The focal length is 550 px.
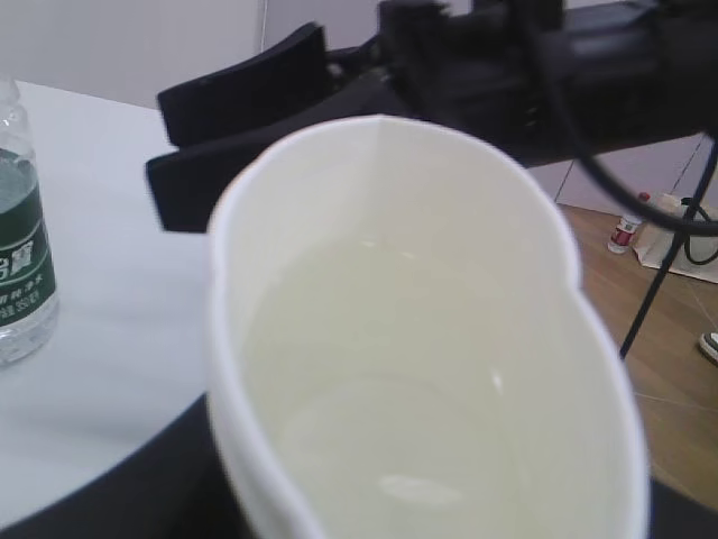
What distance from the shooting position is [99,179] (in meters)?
0.368

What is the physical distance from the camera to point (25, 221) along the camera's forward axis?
0.707 feet

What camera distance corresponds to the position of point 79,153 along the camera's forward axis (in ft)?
1.277

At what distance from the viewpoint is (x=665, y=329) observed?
1.704m

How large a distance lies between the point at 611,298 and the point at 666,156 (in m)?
0.659

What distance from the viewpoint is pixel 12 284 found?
0.719 ft

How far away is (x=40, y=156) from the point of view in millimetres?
376

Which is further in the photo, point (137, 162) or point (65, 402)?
point (137, 162)

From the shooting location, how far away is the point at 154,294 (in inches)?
11.37

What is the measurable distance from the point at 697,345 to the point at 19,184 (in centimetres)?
187.8

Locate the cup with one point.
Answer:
(426, 338)

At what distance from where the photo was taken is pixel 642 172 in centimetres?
210.3

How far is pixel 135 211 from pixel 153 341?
0.115m

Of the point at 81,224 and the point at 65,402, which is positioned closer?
the point at 65,402

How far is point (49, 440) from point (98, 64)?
0.658 m

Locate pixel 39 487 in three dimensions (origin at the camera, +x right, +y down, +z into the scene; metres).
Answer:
(-0.114, 0.085, 0.199)

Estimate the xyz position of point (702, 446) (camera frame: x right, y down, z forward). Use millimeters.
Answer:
(824, 467, 1334)

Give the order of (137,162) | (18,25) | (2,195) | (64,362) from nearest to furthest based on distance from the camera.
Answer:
(2,195)
(64,362)
(137,162)
(18,25)
